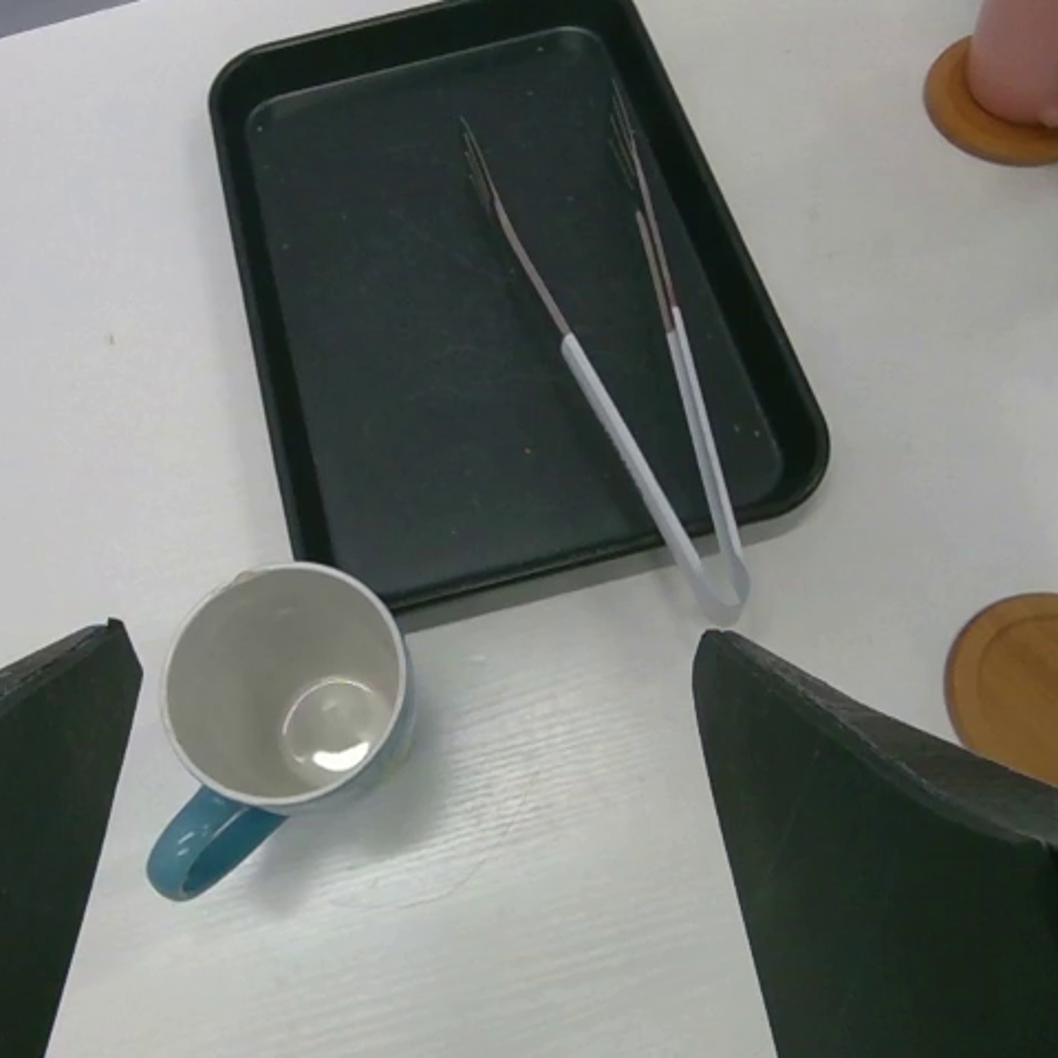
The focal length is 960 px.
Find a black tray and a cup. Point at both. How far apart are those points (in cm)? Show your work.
Black tray: at (457, 490), depth ≈ 44.3 cm
Cup: at (287, 706), depth ≈ 40.7 cm
Offset in the image plane ≈ 11.8 cm
Depth offset = 44.3 - 40.7 = 3.6 cm
Total distance = √(offset in the image plane² + depth offset²) = √(11.8² + 3.6²) = 12.3 cm
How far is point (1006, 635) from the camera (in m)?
0.40
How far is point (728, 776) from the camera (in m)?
0.13
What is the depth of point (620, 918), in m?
0.37
